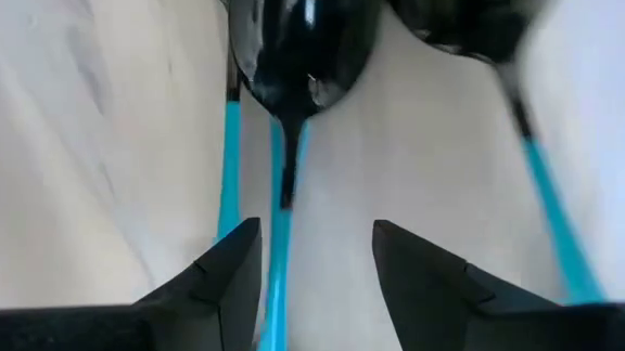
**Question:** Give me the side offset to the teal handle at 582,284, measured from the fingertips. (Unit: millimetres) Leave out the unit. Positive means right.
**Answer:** +92

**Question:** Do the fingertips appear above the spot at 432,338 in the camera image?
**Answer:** yes

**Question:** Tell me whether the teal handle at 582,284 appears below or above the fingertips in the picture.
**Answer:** below

